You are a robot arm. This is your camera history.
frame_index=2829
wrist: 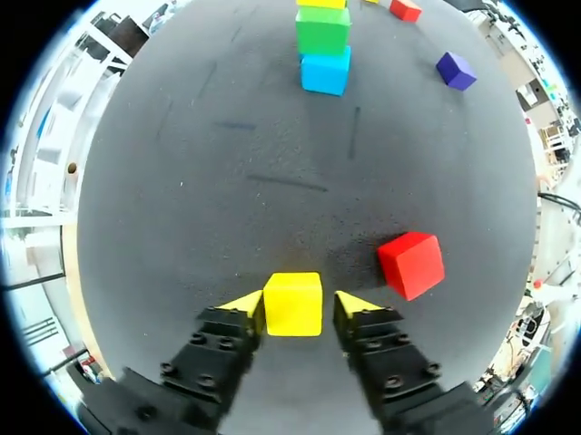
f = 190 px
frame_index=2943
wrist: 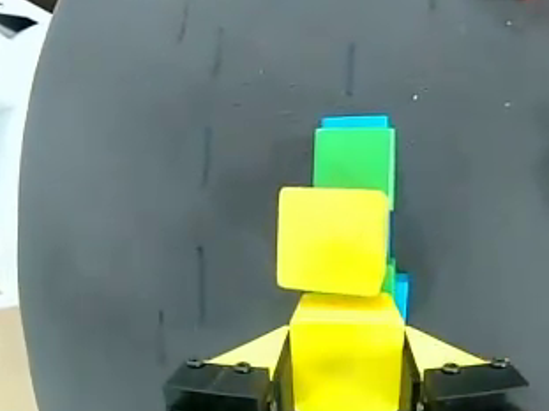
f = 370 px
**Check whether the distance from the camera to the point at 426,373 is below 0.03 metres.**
No

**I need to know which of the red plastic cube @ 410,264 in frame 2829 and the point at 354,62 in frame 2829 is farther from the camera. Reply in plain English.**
The point at 354,62 in frame 2829 is the farther one.

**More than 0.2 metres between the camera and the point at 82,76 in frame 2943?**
Yes

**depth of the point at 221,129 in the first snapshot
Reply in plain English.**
That's 0.121 metres.

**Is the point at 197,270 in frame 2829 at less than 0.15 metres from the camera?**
Yes

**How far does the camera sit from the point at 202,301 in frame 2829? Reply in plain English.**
That's 0.123 metres.

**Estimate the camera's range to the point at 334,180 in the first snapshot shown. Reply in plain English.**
Estimated at 0.119 metres.

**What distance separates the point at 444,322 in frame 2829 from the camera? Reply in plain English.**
The point at 444,322 in frame 2829 sits about 0.116 metres away.

